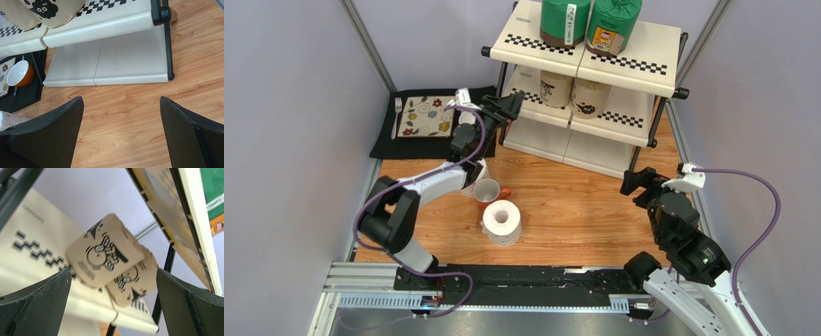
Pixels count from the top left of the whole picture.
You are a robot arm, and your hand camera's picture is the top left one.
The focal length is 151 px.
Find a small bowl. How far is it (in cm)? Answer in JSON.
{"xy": [19, 73], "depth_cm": 63.1}
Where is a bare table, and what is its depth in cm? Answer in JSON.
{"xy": [121, 105], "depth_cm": 43.7}
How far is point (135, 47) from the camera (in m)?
0.47
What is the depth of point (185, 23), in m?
0.47
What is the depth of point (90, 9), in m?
0.29
